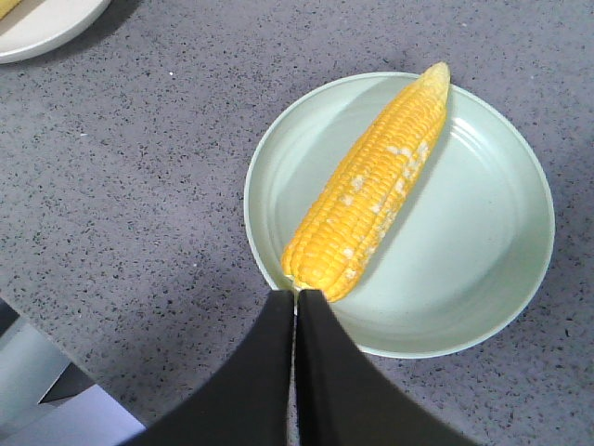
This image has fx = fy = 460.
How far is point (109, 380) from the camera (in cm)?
26.7
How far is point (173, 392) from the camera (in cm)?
26.5
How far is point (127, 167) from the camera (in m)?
0.31
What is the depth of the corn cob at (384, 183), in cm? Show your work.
Actual size ≈ 4.1 cm
Endpoints: (344, 160), (406, 196)
Apparent size = √((406 − 344)² + (196 − 160)²) = 72 px
Distance = focal length × actual size ÷ apparent size = 460 × 4.1 ÷ 72 = 26.2 cm
